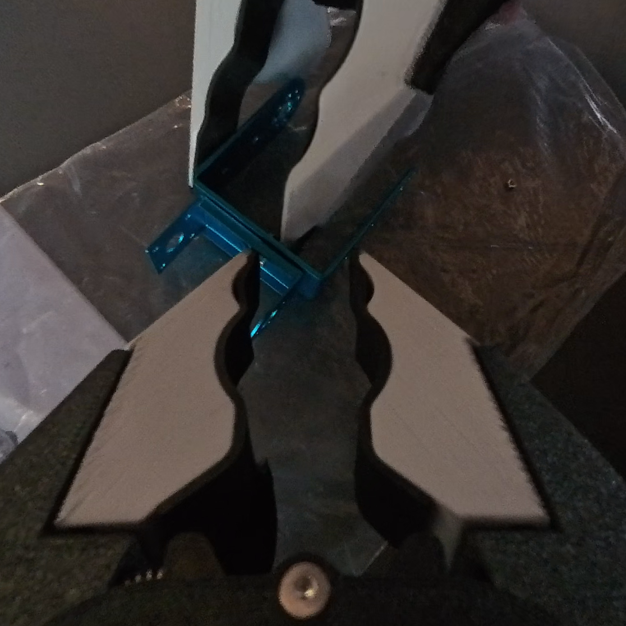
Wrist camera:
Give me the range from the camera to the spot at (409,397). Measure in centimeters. 8.2
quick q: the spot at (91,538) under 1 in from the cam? no
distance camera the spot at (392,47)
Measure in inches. 4.3
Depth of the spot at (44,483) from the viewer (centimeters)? 6.8
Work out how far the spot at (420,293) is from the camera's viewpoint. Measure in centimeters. 17.7
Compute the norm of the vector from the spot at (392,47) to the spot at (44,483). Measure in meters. 0.117
